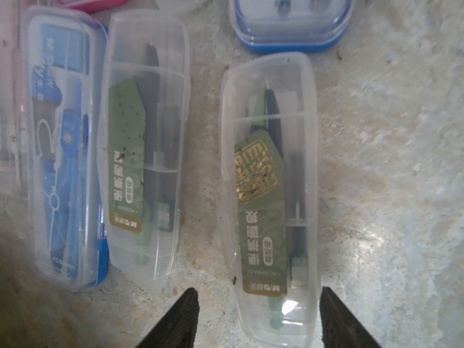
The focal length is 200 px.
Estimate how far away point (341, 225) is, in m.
0.102
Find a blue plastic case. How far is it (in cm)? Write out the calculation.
Position in the image: (275, 25)
Edges: (233, 26), (346, 26)
Span in pixels = 346 - 233 = 113 px
True span ≈ 4.8 cm
Distance = focal length · true span / span in pixels = 200 · 4.8 / 113 = 8.5 cm
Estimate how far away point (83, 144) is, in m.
0.113
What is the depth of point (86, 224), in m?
0.122
